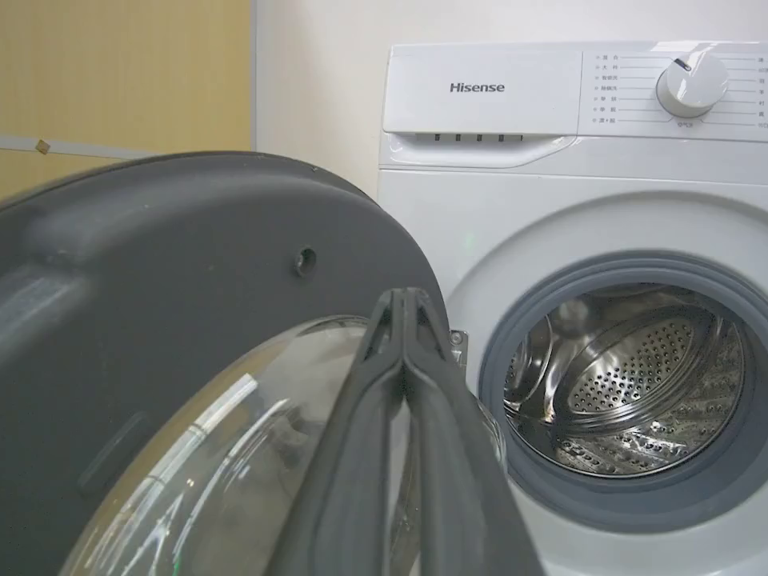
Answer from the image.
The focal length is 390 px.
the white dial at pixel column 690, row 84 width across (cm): 6.4
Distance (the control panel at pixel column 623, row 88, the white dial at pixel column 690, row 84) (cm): 5.8
